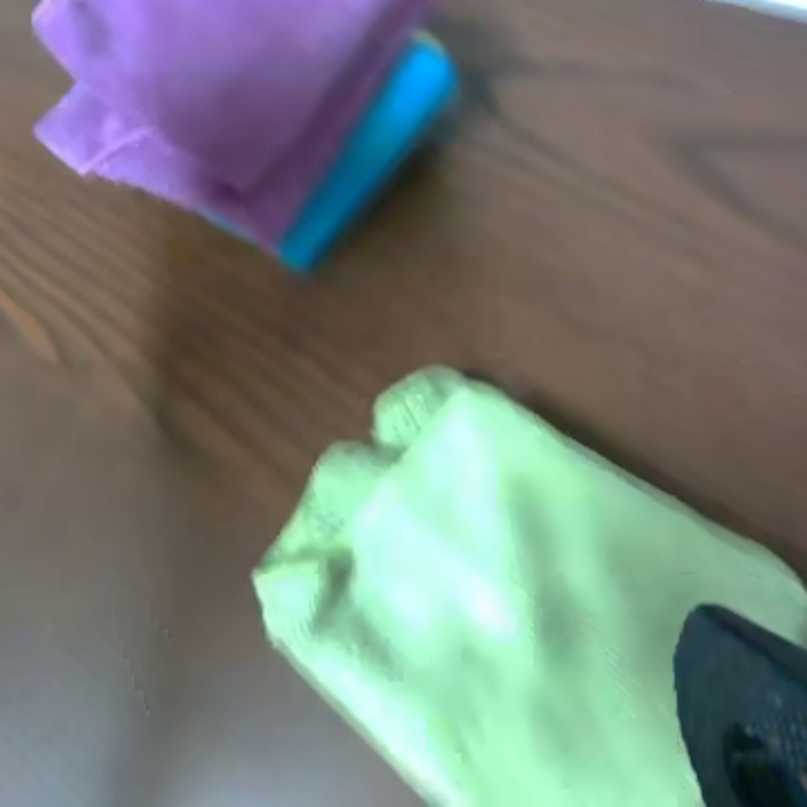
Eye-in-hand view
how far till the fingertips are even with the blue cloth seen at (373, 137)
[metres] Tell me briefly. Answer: 0.273 meters ahead.
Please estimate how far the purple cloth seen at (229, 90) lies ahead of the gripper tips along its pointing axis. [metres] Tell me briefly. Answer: 0.257 meters from the fingertips.
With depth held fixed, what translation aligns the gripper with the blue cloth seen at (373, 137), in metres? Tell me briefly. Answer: Shift it 0.026 meters to the right and 0.043 meters up.
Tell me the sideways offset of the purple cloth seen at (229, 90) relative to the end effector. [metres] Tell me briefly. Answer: Close to 0.036 meters to the left.
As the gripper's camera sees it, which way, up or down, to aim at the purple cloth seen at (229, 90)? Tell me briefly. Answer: In the picture, up.
